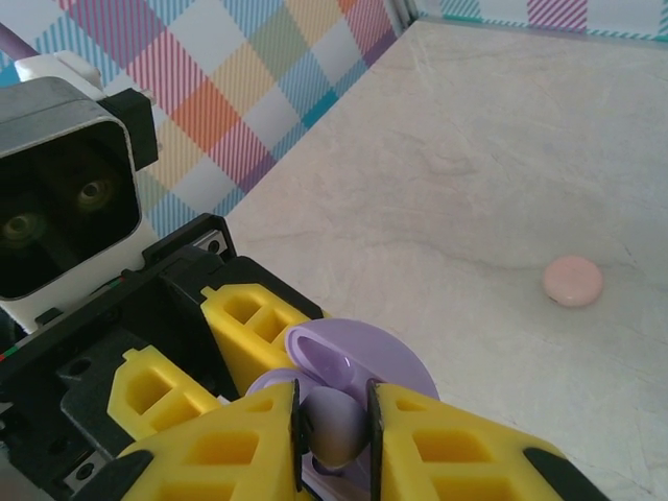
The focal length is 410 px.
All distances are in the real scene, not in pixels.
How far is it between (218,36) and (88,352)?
628 mm

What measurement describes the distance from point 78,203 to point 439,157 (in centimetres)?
51.1

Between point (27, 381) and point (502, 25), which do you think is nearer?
point (27, 381)

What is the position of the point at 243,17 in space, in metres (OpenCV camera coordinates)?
(-0.132, -0.364, 0.631)

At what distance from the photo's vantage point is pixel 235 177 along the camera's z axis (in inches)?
29.73

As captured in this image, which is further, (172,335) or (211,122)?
(211,122)

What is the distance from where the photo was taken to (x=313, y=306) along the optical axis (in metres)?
0.13

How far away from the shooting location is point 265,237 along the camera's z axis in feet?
2.07

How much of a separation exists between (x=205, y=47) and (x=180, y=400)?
637 mm

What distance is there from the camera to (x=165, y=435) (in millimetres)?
67

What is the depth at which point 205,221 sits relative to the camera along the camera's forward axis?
0.540 ft

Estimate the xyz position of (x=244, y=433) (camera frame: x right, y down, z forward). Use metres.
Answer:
(-0.014, 0.031, 0.069)

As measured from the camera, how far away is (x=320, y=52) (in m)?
0.74

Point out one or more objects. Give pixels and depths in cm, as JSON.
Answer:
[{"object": "salmon-pink disc", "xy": [572, 281], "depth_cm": 37.9}]

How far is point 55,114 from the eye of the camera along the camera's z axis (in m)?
0.09

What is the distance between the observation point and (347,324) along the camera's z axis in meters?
0.11

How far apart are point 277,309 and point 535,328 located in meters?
0.34

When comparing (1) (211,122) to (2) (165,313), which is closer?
(2) (165,313)
